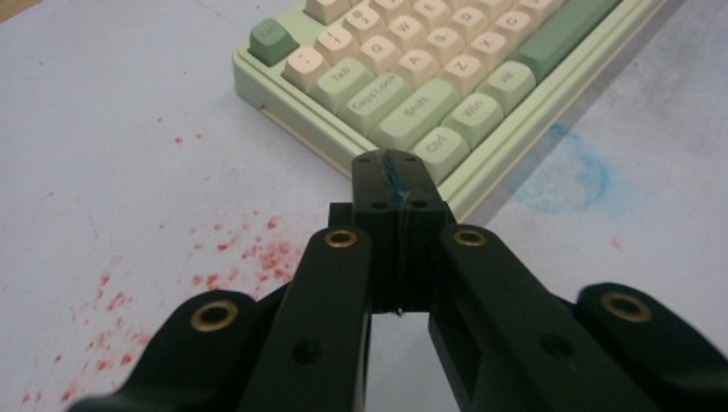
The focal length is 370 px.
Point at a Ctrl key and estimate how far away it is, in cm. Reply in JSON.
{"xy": [442, 145], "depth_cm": 14.5}
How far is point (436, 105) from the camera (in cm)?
15.4
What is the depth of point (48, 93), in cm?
24.0
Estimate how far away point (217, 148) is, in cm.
19.8
